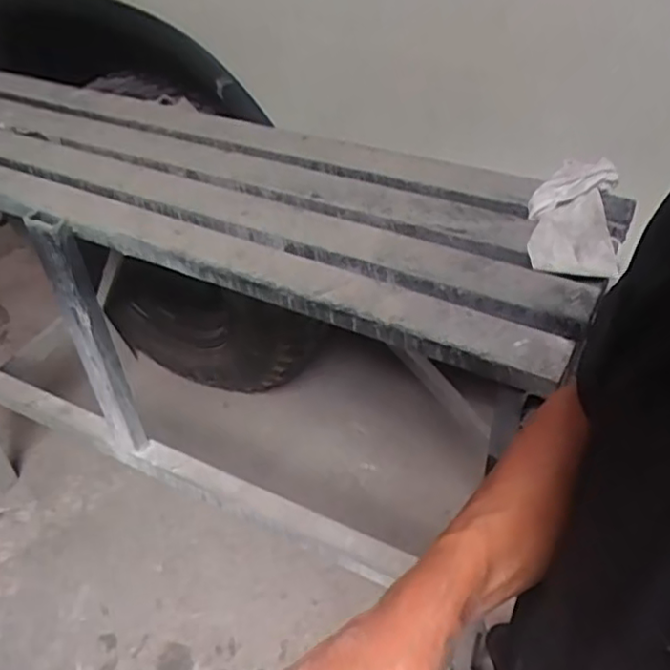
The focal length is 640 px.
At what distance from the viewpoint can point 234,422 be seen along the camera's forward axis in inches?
67.07

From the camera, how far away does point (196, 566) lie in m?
1.411

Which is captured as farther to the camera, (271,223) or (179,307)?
(179,307)

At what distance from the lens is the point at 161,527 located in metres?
1.474

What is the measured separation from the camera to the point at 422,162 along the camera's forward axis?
745 millimetres

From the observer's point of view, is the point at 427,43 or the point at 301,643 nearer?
the point at 427,43

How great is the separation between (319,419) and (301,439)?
76 mm

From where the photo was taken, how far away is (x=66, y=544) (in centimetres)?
148.3

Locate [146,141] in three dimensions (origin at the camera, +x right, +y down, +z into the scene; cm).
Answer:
(-25.2, -25.9, 86.0)

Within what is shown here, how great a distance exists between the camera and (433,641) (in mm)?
321

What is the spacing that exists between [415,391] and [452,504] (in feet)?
0.937

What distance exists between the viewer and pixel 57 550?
1475 millimetres

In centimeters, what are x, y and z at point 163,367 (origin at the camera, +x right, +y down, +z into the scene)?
(-47.8, 9.2, 179.3)

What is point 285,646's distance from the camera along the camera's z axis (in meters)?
1.275

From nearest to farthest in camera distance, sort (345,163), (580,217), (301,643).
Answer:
(580,217) < (345,163) < (301,643)

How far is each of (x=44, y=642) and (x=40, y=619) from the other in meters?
0.056

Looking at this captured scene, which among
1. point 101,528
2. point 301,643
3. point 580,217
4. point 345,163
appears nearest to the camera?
point 580,217

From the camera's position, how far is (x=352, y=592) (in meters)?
1.330

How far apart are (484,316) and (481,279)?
4.7 centimetres

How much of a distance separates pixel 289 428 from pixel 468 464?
0.468m

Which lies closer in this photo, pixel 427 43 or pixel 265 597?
pixel 427 43

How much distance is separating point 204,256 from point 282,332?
0.767 metres

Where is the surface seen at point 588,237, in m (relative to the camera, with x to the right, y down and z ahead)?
(0.248, -0.096, 0.629)
